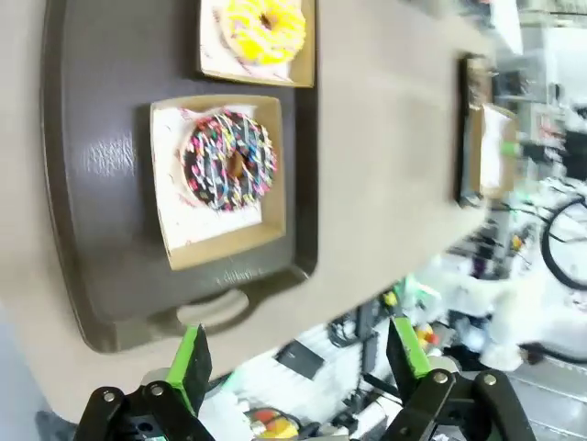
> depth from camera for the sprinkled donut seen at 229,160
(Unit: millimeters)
The camera is 292 millimeters from the sprinkled donut seen at 229,160.
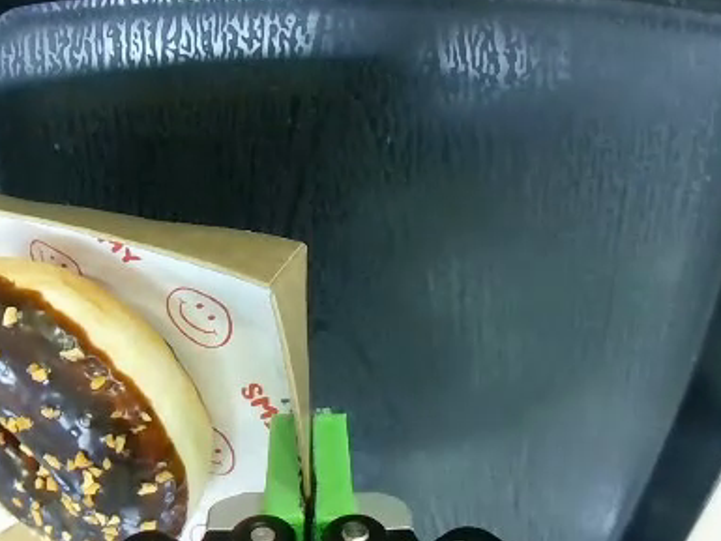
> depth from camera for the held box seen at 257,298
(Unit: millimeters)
The camera is 136 millimeters from the held box seen at 257,298.
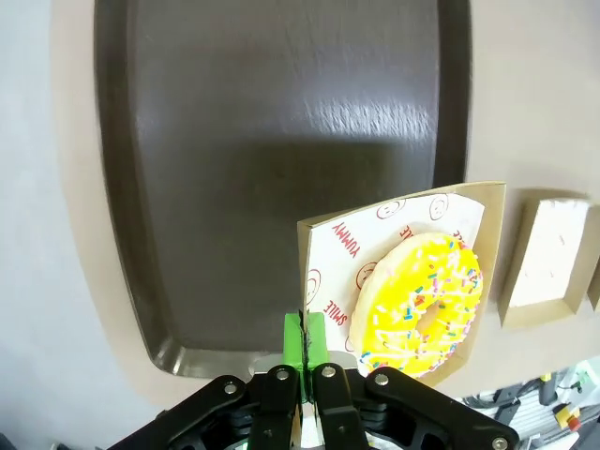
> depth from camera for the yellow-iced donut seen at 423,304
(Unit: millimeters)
The camera is 175 millimeters from the yellow-iced donut seen at 423,304.
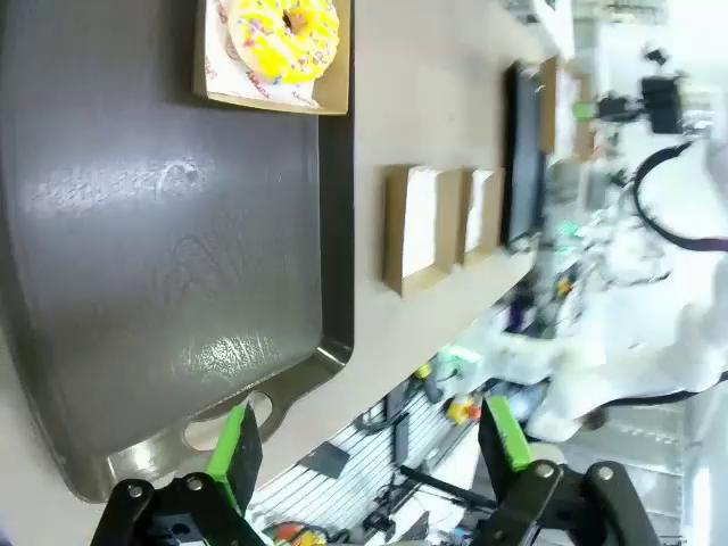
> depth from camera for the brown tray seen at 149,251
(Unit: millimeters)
The camera is 239 millimeters from the brown tray seen at 149,251.
